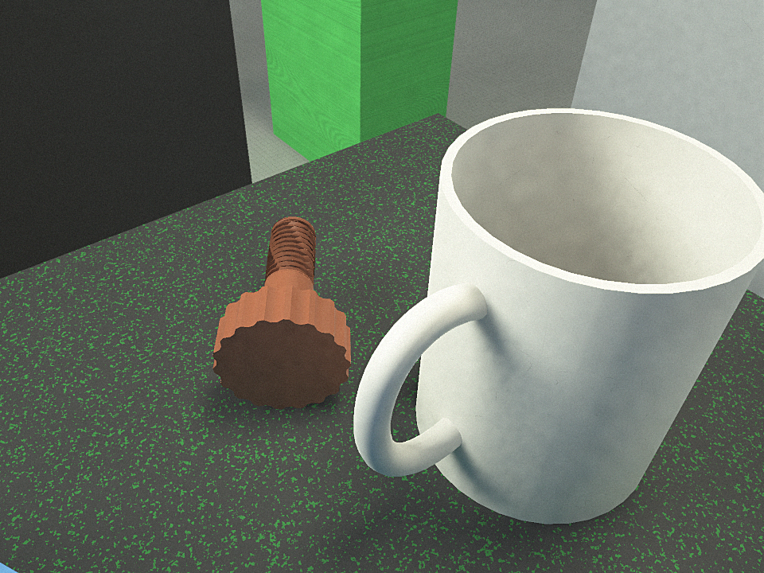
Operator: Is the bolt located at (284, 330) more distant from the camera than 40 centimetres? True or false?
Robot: false
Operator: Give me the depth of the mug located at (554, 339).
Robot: I'd estimate 15.6 centimetres.
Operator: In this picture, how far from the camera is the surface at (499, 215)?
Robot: I'd say 22.5 centimetres.
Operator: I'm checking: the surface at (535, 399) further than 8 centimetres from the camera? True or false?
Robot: true
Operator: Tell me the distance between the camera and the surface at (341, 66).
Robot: I'd say 151.0 centimetres.
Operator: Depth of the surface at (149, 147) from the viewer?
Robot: Roughly 63.3 centimetres from the viewpoint.
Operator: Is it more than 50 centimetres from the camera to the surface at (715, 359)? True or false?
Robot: false
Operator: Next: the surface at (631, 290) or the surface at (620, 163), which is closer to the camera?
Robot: The surface at (631, 290) is closer to the camera.
